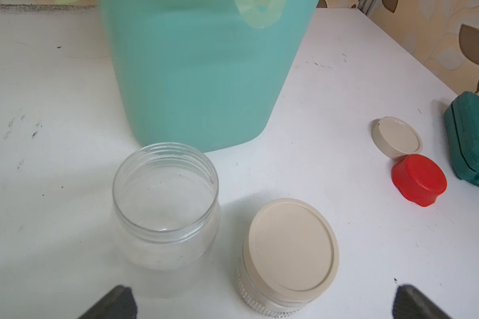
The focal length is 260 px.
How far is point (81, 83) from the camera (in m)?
0.355
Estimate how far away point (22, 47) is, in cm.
36.7
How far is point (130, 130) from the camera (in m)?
0.329
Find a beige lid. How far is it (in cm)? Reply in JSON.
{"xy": [291, 247], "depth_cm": 21.7}
